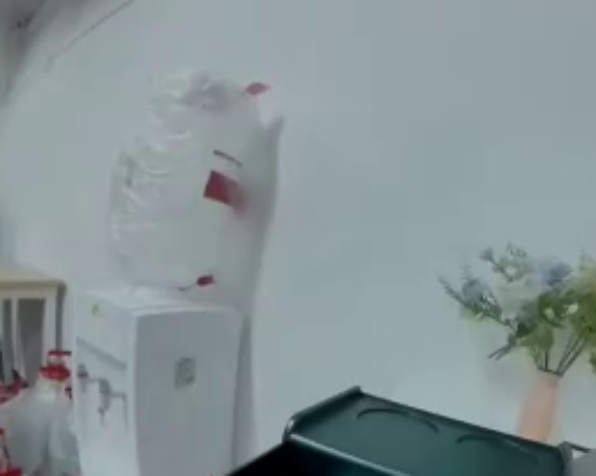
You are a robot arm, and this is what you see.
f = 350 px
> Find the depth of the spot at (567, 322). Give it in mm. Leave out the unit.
360
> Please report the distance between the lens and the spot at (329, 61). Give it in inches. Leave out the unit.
35.8
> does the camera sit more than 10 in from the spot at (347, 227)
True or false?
True
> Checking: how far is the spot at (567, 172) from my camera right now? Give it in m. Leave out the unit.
0.521
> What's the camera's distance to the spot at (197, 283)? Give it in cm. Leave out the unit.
84.0
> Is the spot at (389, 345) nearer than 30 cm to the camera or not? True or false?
False
